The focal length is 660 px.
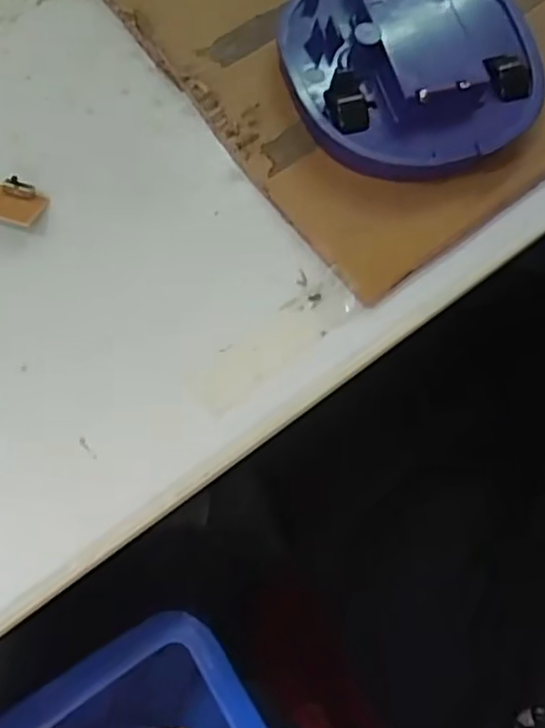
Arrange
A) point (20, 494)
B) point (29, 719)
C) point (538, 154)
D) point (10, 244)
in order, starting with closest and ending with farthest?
point (20, 494)
point (10, 244)
point (538, 154)
point (29, 719)

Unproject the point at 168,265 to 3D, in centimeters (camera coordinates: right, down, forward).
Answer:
(-4.3, -4.1, 26.4)

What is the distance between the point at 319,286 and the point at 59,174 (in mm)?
118

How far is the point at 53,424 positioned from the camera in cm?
23.8

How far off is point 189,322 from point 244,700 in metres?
0.21

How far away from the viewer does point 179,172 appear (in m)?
0.27

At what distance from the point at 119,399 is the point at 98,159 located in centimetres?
10.4

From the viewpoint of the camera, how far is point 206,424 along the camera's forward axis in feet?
0.81

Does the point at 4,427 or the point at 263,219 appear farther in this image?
the point at 263,219

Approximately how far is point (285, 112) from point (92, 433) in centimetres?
15.8

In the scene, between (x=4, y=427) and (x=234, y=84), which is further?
(x=234, y=84)

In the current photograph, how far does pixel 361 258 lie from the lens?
269 millimetres

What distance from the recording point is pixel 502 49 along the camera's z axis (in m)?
0.28

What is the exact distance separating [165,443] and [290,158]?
12.9cm

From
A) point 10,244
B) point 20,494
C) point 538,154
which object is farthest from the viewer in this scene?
point 538,154

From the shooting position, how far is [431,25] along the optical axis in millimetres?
276

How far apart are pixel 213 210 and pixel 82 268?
0.06m

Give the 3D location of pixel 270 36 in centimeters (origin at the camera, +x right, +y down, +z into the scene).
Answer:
(-0.1, -15.0, 29.2)

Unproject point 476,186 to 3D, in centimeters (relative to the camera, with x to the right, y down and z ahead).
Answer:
(8.4, -7.5, 28.1)

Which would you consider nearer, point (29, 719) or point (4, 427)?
point (4, 427)

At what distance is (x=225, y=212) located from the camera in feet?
0.89

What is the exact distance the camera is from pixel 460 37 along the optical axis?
27.9 cm

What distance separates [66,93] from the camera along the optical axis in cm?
27.7
